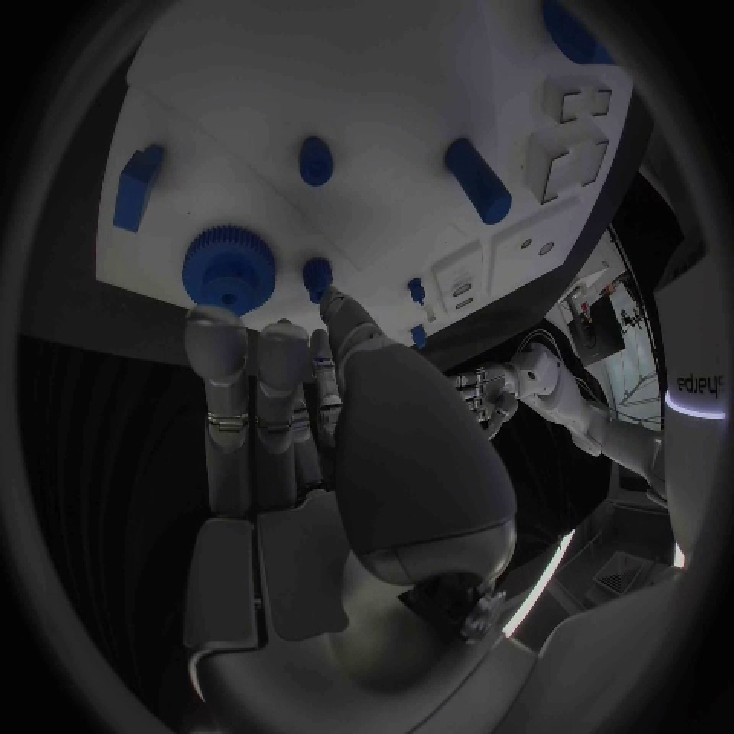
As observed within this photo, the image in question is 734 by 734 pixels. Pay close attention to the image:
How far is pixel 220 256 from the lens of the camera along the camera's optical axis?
0.09m

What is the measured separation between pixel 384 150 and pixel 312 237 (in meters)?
0.06

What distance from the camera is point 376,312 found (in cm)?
22.8

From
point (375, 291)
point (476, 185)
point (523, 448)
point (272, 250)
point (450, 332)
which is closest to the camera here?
point (476, 185)

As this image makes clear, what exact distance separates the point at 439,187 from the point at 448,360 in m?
0.54

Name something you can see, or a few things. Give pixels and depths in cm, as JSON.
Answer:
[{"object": "small blue peg", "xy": [317, 276], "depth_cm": 13.4}, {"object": "blue gear", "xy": [231, 268], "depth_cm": 9.9}]

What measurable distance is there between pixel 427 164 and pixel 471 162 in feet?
0.08

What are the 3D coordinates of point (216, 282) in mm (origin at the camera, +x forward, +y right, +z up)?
(97, -83, 39)

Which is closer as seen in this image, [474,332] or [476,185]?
[476,185]

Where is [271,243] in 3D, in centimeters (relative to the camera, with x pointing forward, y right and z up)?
(11.3, -5.7, 6.2)

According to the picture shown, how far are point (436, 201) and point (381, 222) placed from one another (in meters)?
0.04

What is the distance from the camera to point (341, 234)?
0.360 feet

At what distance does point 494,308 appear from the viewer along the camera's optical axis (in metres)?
0.32

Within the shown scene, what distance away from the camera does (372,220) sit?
0.11m

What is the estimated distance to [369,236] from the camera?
4.57 inches

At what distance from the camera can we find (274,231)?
10.7 cm

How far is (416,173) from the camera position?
86mm

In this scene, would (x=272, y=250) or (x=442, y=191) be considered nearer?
(x=442, y=191)
